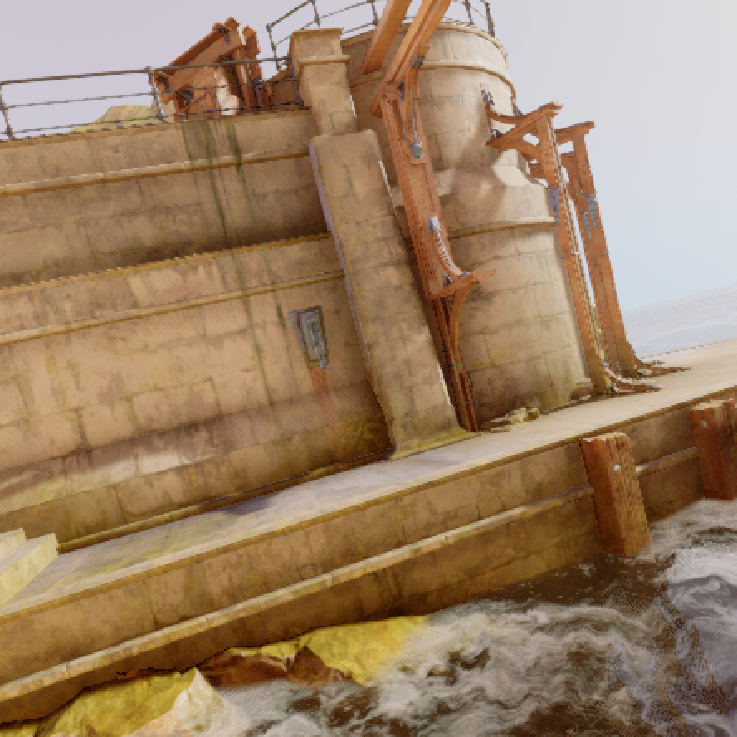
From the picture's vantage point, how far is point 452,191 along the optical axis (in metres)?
9.29

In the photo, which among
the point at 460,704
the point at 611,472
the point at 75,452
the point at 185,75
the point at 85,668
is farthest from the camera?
the point at 185,75

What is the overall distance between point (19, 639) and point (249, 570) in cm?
223

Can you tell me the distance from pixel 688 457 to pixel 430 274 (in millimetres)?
4498

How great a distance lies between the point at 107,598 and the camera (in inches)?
202

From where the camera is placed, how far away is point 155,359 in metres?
8.08

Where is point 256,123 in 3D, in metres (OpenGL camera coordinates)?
(-1.83, 3.94, -8.99)

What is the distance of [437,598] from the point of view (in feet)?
19.9

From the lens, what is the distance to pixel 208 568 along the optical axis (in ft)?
17.7

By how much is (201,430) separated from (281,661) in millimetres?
3875

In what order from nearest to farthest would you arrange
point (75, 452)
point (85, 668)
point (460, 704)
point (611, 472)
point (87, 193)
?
1. point (85, 668)
2. point (460, 704)
3. point (611, 472)
4. point (75, 452)
5. point (87, 193)

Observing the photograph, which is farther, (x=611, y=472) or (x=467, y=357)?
(x=467, y=357)

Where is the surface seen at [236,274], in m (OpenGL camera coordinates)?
(-2.08, 1.45, -8.51)

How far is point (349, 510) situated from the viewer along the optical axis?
5830mm

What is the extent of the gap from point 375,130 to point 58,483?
25.1 feet

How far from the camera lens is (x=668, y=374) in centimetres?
1017

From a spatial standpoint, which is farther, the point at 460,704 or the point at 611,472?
the point at 611,472

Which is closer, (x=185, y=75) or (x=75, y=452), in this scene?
(x=75, y=452)

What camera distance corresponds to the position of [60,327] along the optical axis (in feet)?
25.1

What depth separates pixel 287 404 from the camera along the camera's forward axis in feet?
27.9

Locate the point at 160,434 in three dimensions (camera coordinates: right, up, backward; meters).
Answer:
(-3.16, -1.02, -7.98)

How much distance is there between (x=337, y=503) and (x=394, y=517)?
67 centimetres

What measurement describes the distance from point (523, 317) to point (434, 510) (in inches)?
183
